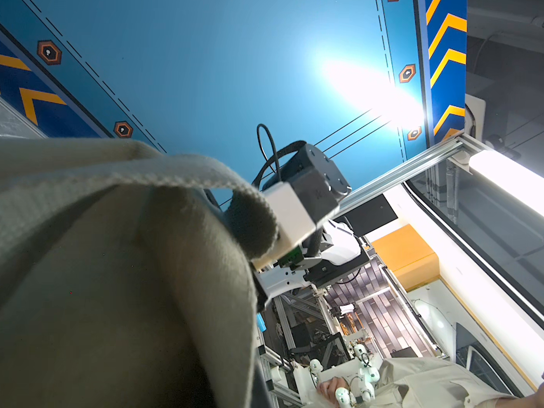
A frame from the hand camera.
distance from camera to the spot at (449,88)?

0.775 m

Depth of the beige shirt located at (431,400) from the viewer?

0.906 m

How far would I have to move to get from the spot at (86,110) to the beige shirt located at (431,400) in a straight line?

1.271 m

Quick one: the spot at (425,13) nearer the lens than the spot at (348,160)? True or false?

true

